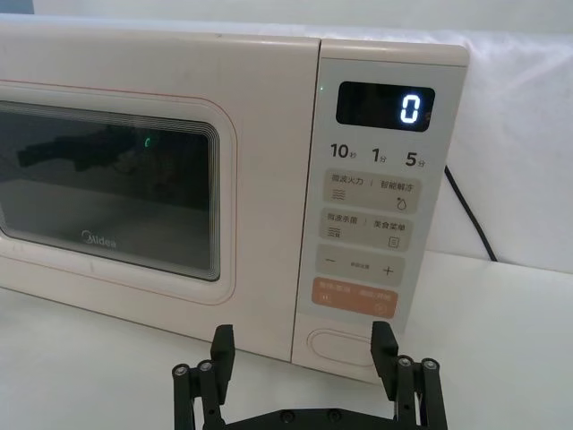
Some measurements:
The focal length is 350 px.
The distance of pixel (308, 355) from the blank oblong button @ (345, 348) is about 3 centimeters.
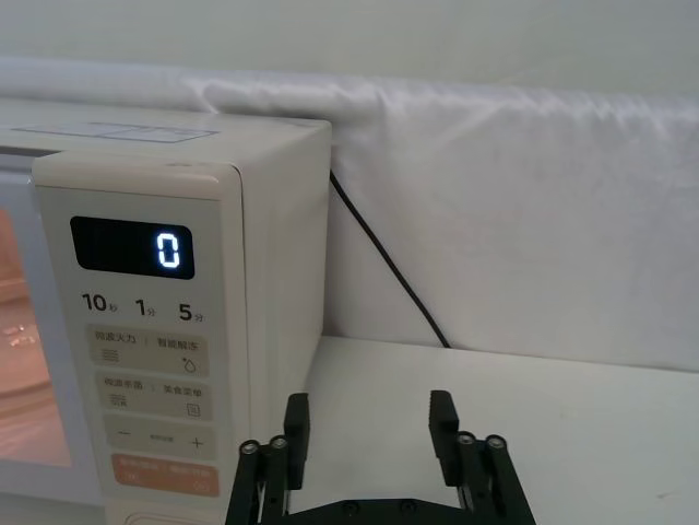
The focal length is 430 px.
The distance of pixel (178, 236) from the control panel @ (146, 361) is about 7 centimeters.
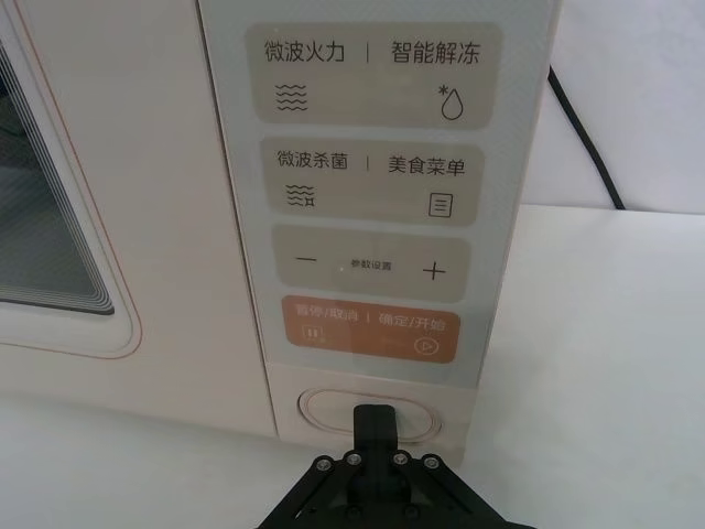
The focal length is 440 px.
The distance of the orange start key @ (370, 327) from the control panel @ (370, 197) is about 5 centimeters.
